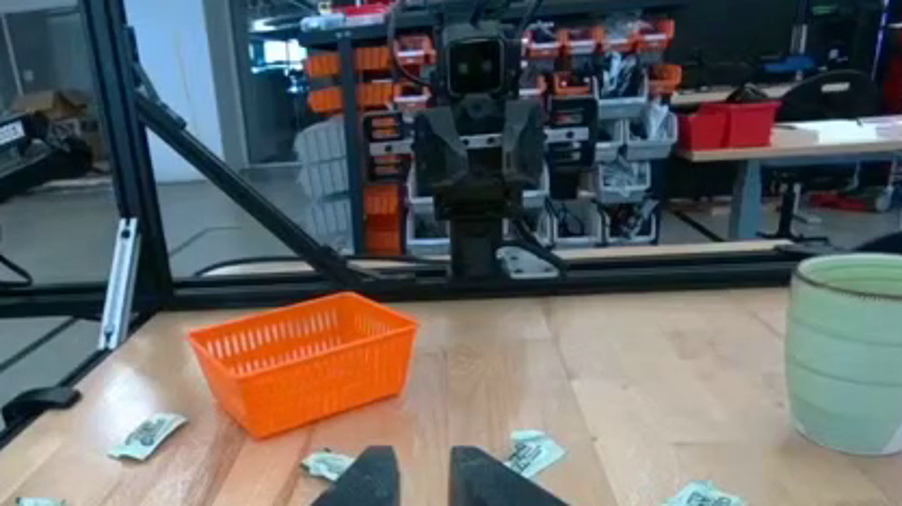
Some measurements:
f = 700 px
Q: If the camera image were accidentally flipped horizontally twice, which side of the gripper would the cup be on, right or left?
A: right
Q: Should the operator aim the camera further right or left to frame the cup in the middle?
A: right
